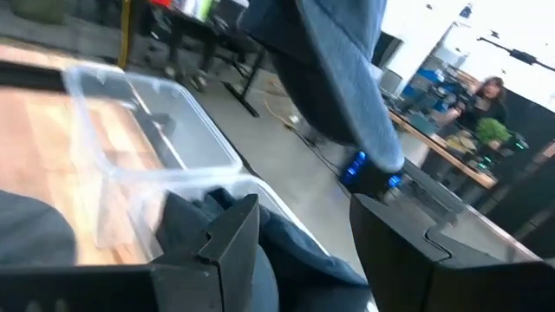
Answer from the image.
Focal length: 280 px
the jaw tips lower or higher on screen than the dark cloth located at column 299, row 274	higher
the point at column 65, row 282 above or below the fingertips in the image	below
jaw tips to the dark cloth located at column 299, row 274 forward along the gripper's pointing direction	0.139 metres
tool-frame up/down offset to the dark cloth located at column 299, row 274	down: 0.166 metres
